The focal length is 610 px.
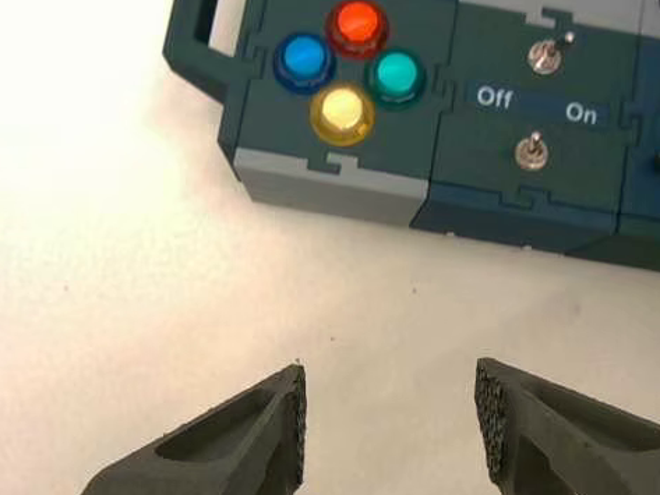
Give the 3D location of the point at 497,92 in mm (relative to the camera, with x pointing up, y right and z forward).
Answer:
(80, 87, 316)

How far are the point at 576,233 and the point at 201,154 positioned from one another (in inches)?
9.31

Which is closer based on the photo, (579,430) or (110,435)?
(579,430)

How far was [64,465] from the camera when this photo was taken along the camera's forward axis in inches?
14.55

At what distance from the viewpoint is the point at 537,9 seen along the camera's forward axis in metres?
0.324

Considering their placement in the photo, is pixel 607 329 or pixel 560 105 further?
pixel 607 329

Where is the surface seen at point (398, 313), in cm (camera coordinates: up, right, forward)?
(-4.2, 4.4, 38.5)

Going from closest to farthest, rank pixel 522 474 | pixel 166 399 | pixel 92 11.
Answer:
pixel 522 474 < pixel 166 399 < pixel 92 11

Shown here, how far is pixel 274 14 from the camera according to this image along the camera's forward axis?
1.059 feet

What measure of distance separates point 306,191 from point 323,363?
0.112m

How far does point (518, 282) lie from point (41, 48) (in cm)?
35.0

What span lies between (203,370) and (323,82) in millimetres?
190

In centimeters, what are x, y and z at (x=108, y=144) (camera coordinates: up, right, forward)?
(6.7, -14.4, 40.2)

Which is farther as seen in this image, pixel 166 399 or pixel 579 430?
pixel 166 399

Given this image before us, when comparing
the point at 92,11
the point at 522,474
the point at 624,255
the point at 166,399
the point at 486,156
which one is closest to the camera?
the point at 522,474

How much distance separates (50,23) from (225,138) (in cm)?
19.2

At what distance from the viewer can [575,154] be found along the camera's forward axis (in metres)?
0.311

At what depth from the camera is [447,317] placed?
0.385 m

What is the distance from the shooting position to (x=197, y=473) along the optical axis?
83 millimetres

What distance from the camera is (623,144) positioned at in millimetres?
312

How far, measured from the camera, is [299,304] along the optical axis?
1.266 feet

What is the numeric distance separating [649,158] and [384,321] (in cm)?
17.8

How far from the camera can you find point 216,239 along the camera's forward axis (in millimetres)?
392
